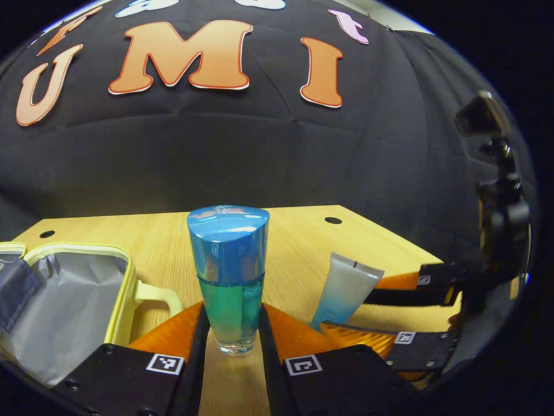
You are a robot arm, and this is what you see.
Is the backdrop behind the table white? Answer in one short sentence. No, the backdrop is black.
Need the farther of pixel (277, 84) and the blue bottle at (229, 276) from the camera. pixel (277, 84)
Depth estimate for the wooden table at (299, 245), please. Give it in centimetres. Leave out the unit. 44.4
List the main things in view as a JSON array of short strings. ["blue and green bottle", "white and blue tube", "open case with pale yellow trim", "wooden table", "black cloth backdrop", "cut-out letters", "robot grippers"]
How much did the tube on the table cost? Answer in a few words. Can't tell from the photo.
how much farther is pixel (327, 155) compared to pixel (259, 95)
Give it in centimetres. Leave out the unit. 16.7
